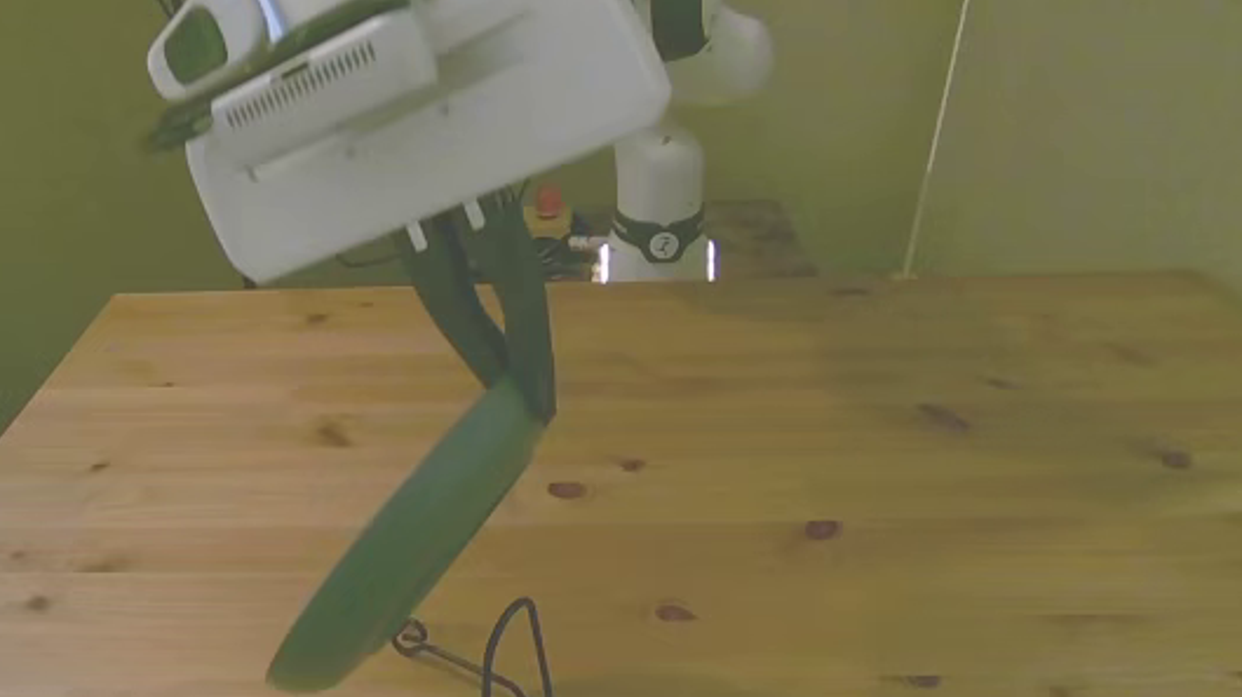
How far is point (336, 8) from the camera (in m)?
0.32
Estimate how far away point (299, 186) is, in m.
0.38
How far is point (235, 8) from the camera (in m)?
0.33
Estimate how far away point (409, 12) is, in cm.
33.8
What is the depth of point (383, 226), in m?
0.37
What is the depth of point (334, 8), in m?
0.32
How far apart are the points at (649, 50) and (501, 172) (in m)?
0.07
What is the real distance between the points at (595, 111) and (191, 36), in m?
0.16
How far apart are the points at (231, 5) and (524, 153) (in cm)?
12.0
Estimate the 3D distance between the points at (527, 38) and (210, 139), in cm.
14.0
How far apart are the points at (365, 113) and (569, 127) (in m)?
0.08
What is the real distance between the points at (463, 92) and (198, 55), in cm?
10.6
